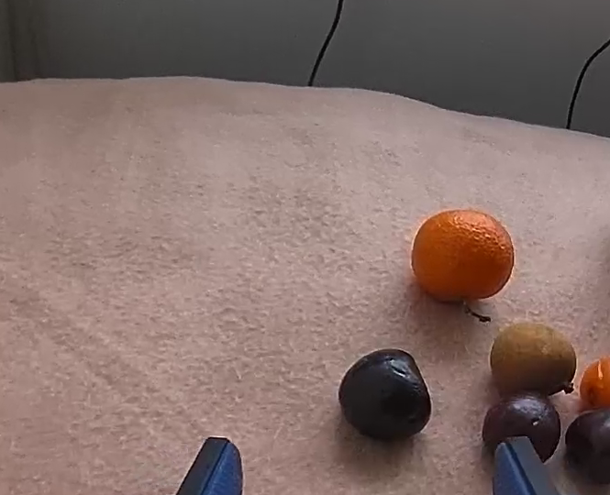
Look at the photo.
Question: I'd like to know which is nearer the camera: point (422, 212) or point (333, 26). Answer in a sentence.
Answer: Pretty sure it's point (422, 212).

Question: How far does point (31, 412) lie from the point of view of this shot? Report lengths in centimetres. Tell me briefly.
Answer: 15.1 centimetres from the camera.

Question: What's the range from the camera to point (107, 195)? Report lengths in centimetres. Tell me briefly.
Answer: Approximately 23.0 centimetres.

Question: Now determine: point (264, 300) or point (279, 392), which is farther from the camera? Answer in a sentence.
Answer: I think point (264, 300).

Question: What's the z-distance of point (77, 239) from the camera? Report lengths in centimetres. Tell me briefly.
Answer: Maybe 20.8 centimetres.

